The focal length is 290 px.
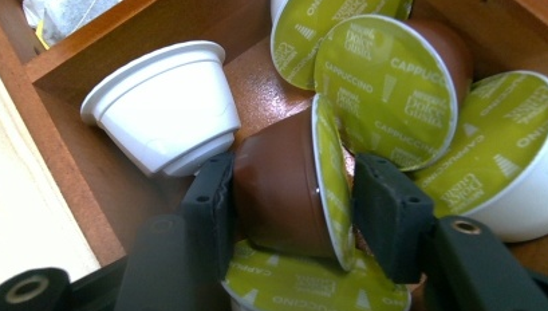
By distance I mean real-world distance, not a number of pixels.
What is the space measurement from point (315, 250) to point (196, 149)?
4.7cm

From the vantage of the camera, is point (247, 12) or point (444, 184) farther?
point (247, 12)

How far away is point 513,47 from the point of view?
85 millimetres

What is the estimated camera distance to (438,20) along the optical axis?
99mm

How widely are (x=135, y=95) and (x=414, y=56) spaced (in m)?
0.079

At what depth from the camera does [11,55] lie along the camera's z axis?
0.280ft

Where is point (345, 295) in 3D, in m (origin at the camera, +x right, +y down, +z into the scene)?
(0.019, 0.037, 0.076)

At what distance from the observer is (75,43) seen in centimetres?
8.5

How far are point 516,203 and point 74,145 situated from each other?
11.6 centimetres

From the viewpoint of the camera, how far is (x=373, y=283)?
0.241 feet

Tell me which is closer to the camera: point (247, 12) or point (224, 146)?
point (224, 146)

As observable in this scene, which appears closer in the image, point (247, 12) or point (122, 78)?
point (122, 78)

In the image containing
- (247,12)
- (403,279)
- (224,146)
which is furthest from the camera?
(247,12)

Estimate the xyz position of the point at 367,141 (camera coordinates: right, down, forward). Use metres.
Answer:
(0.031, -0.005, 0.098)

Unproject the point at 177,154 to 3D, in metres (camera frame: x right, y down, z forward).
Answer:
(-0.029, 0.000, 0.089)

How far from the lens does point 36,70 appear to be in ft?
0.274

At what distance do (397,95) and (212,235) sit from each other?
2.54 inches

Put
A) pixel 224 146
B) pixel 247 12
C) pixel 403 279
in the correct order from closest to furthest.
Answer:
pixel 403 279
pixel 224 146
pixel 247 12

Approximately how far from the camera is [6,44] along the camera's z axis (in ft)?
0.284

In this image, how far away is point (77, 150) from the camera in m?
0.080

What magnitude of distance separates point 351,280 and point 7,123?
0.554 ft

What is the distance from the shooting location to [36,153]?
133 mm
